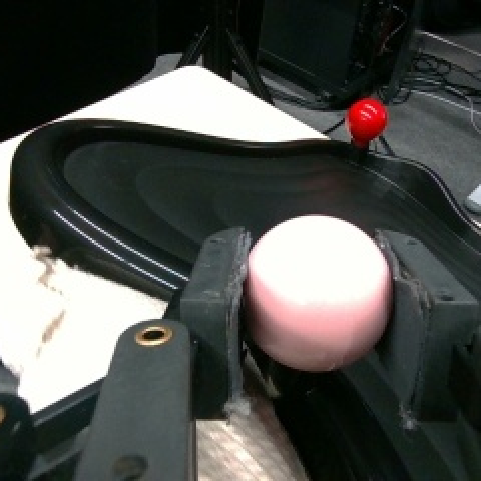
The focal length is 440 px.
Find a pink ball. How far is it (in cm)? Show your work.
Location: (319, 265)
Endpoints: (319, 217), (319, 369)
Apparent size = 369 − 217 = 152 px
Real size ≈ 3.0 cm
Distance = focal length × real size / apparent size = 440 × 3.0 / 152 = 8.7 cm
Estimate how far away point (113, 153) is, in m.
0.188
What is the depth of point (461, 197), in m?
1.459
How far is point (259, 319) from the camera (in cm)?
8.5
